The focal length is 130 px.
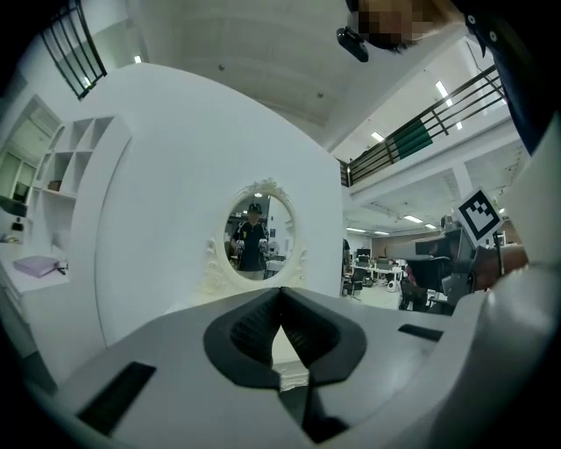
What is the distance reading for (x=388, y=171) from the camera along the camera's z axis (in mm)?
2467

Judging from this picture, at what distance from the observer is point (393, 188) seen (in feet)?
8.090

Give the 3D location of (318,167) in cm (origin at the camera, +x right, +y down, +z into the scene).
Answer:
(35.2, -50.6, 110.8)

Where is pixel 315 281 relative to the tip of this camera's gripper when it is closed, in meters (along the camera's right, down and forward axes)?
(0.251, 0.373, 0.787)

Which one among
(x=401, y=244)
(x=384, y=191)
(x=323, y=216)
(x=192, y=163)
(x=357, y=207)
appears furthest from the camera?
(x=401, y=244)

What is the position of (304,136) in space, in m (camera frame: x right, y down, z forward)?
(0.242, -0.837, 1.126)

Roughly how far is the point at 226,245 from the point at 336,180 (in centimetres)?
110.0

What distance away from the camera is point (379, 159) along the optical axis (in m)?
2.809

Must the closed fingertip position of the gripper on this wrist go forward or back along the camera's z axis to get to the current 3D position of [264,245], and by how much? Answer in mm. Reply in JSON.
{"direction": "forward", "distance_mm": 766}

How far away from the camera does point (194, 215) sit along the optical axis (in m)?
0.720

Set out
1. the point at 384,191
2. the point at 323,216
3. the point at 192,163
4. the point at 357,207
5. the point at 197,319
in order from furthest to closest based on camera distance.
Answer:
the point at 357,207 → the point at 384,191 → the point at 323,216 → the point at 192,163 → the point at 197,319

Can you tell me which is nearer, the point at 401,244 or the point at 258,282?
the point at 258,282

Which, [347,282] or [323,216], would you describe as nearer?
[323,216]

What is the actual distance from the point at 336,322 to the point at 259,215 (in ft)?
2.806

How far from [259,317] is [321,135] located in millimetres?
6143

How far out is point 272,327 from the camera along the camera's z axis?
90 millimetres

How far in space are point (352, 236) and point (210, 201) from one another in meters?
6.350

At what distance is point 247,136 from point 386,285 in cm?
706.9

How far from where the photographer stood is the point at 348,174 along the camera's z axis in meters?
3.811

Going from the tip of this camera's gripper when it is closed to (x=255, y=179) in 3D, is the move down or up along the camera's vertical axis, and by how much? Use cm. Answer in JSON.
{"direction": "up", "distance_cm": 35.3}

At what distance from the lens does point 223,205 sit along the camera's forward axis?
0.780 metres

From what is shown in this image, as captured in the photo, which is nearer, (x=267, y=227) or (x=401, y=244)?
(x=267, y=227)

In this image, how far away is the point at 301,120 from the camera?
4331 millimetres

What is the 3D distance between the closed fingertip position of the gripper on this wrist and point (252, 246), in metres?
0.767

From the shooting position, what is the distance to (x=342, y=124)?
379.3 centimetres

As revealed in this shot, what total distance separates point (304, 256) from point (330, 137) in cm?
526.4

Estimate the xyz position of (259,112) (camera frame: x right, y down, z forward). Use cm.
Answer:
(-17.8, -101.5, 99.8)
